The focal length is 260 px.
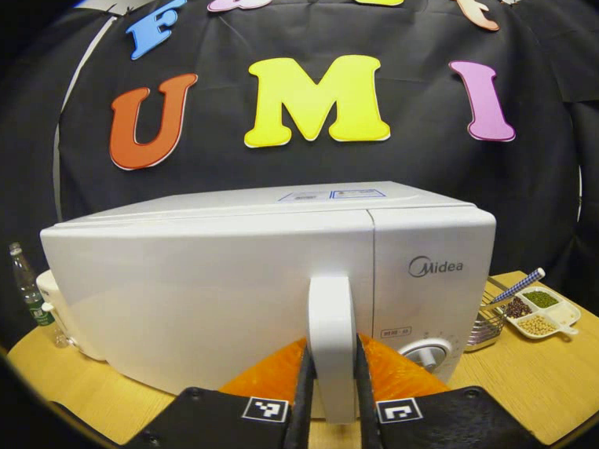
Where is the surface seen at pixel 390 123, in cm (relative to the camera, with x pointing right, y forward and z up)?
(21.4, 53.9, 28.3)

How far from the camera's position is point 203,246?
0.418ft

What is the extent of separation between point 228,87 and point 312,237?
0.62 meters

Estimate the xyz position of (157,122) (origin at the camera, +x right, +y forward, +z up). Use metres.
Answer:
(-0.399, 0.550, 0.307)

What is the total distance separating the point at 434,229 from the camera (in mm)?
110

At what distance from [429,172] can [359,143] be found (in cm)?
19.2

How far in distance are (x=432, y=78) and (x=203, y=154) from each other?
0.64 metres

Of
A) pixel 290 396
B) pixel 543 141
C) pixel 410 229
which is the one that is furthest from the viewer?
pixel 543 141

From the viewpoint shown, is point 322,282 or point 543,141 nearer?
point 322,282

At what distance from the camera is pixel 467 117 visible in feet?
1.65

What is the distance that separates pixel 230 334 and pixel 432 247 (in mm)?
130

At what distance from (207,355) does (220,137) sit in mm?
556

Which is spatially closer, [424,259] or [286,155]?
[424,259]

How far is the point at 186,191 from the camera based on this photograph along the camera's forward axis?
23.05 inches

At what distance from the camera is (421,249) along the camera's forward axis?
11.2cm

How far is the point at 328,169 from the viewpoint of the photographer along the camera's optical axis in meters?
0.57

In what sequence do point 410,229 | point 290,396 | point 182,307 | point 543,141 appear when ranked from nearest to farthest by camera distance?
1. point 290,396
2. point 410,229
3. point 182,307
4. point 543,141

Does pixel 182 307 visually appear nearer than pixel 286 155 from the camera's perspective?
Yes

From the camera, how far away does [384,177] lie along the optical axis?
55.8 centimetres

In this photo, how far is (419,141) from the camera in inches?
21.04

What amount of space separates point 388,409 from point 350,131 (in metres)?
0.59

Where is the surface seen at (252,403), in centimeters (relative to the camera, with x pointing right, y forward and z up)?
(-2.0, 6.6, -7.0)

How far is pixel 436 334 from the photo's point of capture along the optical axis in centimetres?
12.3
